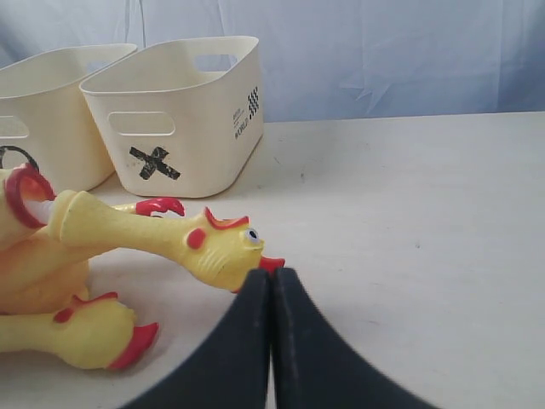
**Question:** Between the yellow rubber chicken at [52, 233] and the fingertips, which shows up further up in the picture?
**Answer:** the yellow rubber chicken at [52, 233]

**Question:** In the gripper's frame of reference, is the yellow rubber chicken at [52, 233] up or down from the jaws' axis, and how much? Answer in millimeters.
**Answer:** 62 millimeters down

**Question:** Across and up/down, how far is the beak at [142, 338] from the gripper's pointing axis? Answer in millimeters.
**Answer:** 99 millimeters to the left, then 156 millimeters down

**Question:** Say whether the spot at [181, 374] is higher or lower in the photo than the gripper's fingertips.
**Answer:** lower

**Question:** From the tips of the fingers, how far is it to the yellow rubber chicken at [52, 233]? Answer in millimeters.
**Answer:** 231 millimeters

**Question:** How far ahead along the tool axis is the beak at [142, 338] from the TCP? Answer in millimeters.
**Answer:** 169 millimeters

